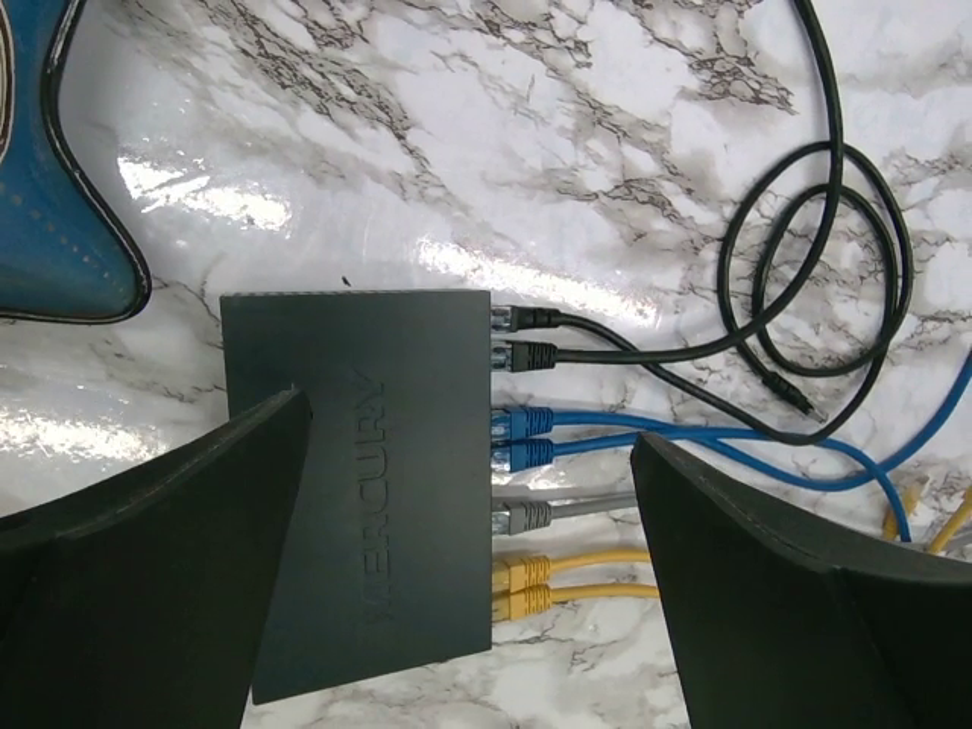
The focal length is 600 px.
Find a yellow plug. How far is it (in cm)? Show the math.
Pixel: (511, 606)
Opposite edges: (492, 611), (550, 596)
Span in pixels = sqrt((550 - 492)**2 + (611 - 596)**2) = 60 px
Real span ~ 2.9 cm
Depth = focal length * real span / span in pixels = 600 * 2.9 / 60 = 29.0 cm
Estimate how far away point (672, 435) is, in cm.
30.3
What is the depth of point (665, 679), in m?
0.337
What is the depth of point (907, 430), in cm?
37.8
